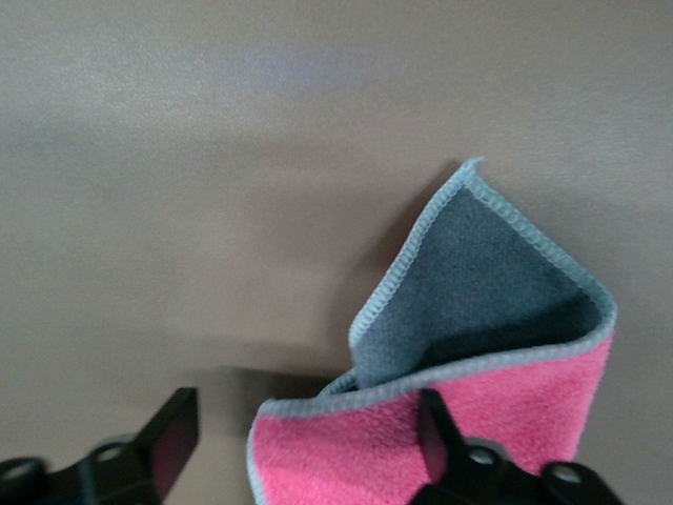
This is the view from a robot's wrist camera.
Tell me: the spot at <606, 104> or the spot at <90, 378>, which is nearer the camera?
spot at <606, 104>

How far away does the towel @ <463, 326> sit from the point where this was shot in inches? Just the number.
6.4

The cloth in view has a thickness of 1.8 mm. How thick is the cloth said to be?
The cloth is said to be 1.8 mm thick.

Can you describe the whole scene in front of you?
A cloth with a fuzzy pink side and a blue-grey side rests on a smooth greyish-beige surface, with one corner folded so both sides show. Your two black gripper fingers reach in from the bottom, one at the left and one in front of the cloth. The rest of the surface is bare apart from some soft shadows.

I want to know how far the spot at <67, 159> is from the camera. Give it in inches. Just the number.
6.0

Between the spot at <290, 279> and the towel @ <463, 326>, how far is it in inches? Just the number.
2.8

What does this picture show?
A pink and blue-grey cloth lies folded on a plain greyish-beige surface, with two black gripper fingers at the bottom of the view.

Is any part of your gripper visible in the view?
Yes, the dark gripper fingers are visible along the bottom edge.

